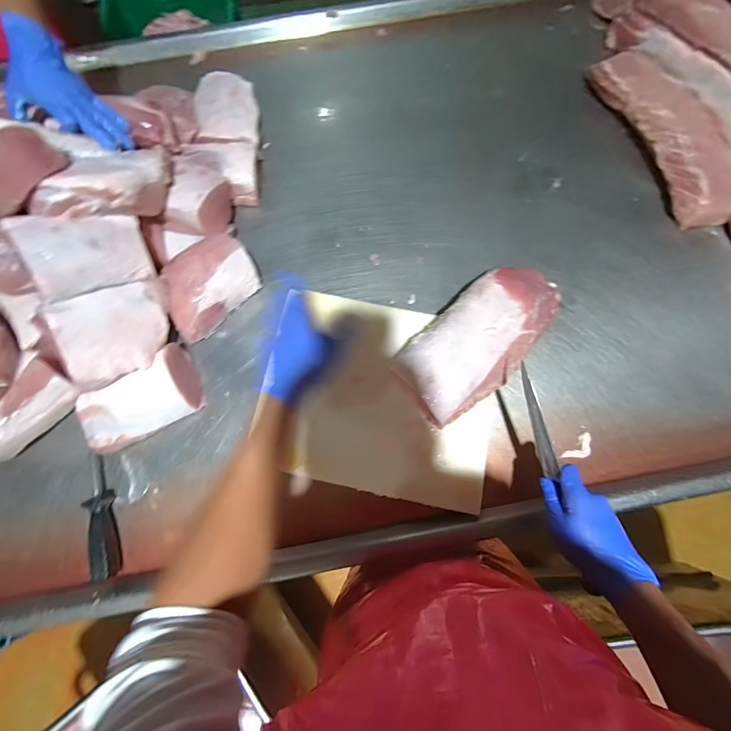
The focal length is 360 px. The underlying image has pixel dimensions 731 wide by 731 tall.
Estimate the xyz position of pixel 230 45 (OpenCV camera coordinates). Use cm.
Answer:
(-31.3, -74.3, 84.3)

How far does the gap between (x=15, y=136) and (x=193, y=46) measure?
22.46 inches

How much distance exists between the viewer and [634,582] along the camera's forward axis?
389 mm

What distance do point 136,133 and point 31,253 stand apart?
29.2cm

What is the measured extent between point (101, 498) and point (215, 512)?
37.3 cm

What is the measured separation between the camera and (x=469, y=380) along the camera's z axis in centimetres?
53.3

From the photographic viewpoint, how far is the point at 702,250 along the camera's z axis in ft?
2.153

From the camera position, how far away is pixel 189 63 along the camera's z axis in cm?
82.8

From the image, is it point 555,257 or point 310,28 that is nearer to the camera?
point 555,257

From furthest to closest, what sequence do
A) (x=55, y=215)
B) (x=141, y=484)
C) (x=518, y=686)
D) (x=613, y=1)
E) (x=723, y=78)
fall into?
(x=613, y=1) → (x=723, y=78) → (x=141, y=484) → (x=55, y=215) → (x=518, y=686)

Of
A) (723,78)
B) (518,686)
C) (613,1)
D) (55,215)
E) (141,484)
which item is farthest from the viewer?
(613,1)

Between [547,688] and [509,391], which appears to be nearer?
[547,688]

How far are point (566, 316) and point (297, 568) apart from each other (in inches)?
23.89

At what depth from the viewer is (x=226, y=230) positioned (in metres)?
0.664

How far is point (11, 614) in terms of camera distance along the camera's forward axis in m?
0.529

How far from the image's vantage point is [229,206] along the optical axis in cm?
69.2

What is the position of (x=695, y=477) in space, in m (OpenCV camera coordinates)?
(0.514, 0.175, 0.567)

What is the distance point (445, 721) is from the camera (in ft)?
0.561

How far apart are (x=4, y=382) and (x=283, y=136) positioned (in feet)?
2.210

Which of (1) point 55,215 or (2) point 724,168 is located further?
(2) point 724,168

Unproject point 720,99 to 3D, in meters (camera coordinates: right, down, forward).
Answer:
(0.651, -0.488, 0.666)

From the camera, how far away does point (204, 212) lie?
61.0 cm

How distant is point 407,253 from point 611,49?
67.2 cm
